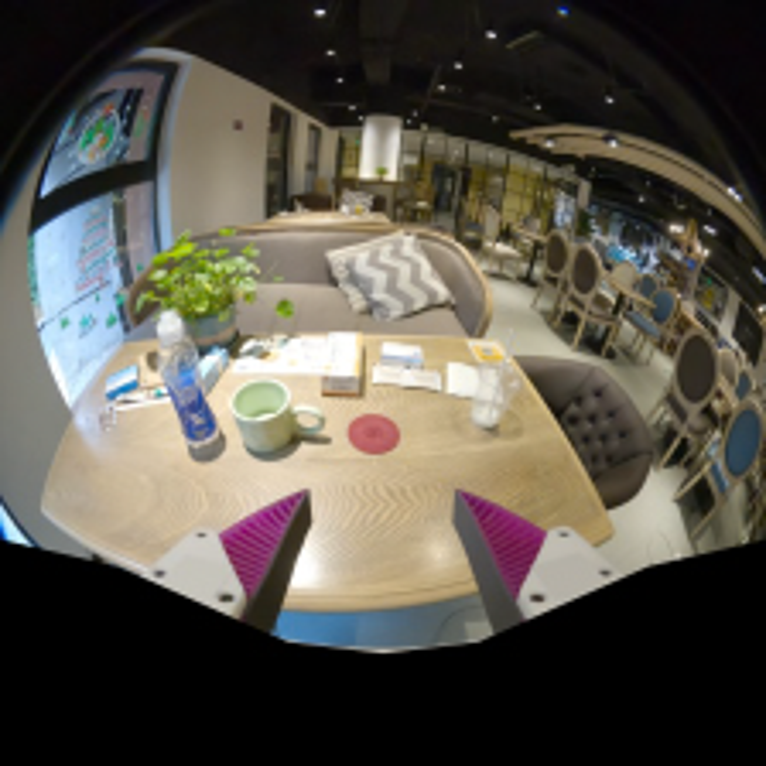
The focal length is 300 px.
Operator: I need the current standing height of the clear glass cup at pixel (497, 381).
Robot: 4.3 inches.
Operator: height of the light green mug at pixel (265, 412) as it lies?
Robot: 3.2 inches.
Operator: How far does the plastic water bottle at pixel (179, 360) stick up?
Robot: 9.0 inches.
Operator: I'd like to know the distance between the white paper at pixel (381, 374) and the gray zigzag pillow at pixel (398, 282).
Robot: 32.1 inches.
